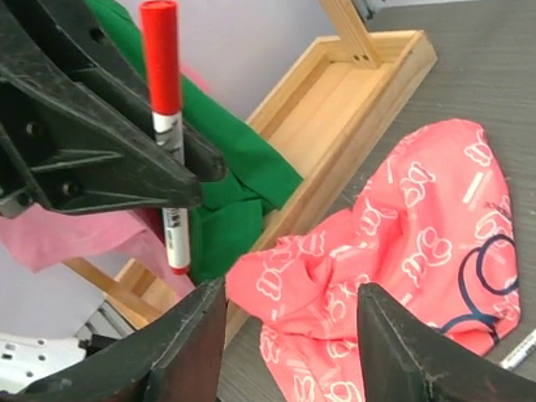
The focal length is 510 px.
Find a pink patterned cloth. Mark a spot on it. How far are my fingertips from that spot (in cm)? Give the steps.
Where the fingertips would meet: at (289, 292), depth ≈ 14.9 cm
Pink patterned cloth: at (409, 264), depth ≈ 49.0 cm
Forward = object depth − fingertip depth = 49.0 − 14.9 = 34.1 cm
Right of the fingertips ≈ 10.9 cm
Down from the fingertips ≈ 1.5 cm
Total distance = √(forward² + right² + down²) = √(34.1² + 10.9² + 1.5²) = 35.8 cm
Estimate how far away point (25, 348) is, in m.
0.477
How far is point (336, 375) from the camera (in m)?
0.475
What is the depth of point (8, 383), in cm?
45.3
